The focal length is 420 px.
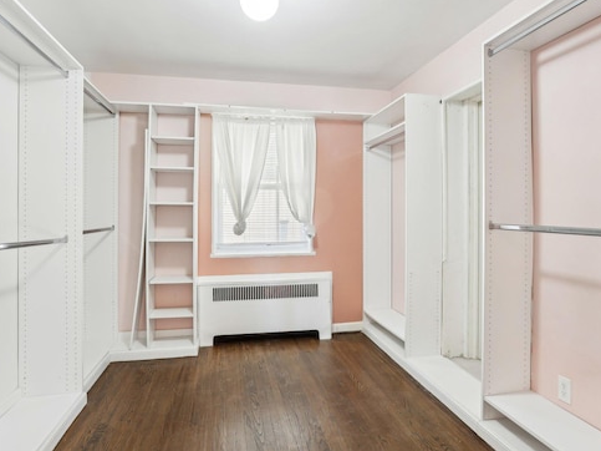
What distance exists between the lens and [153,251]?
4.11 meters

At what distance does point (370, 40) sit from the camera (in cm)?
324

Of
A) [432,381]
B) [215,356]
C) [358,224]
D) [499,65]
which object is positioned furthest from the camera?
[358,224]

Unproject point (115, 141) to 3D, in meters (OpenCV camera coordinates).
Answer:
(-1.65, -0.76, 3.99)

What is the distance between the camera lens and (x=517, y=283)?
7.63 feet

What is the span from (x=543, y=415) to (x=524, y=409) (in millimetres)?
93

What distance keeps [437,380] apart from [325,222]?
6.62 ft

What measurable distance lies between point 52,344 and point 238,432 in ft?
4.23

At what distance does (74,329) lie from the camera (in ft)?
9.17

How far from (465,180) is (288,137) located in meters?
1.81

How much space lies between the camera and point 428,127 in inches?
130

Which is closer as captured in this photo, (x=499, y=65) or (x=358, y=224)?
(x=499, y=65)

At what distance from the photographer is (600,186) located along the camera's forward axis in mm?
1955

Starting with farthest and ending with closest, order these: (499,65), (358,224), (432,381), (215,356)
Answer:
(358,224) → (215,356) → (432,381) → (499,65)

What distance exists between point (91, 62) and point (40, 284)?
2.14m

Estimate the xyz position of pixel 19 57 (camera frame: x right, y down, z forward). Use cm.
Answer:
(-160, -96, 259)

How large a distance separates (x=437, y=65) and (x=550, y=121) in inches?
60.3

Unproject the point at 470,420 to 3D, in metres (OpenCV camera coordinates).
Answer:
(0.98, 1.12, 2.37)

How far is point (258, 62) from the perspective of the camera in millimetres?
3784

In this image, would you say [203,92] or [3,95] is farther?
[203,92]

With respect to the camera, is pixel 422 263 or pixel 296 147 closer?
pixel 422 263

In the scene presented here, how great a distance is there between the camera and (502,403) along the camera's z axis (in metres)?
2.23

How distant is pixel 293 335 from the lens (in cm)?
433
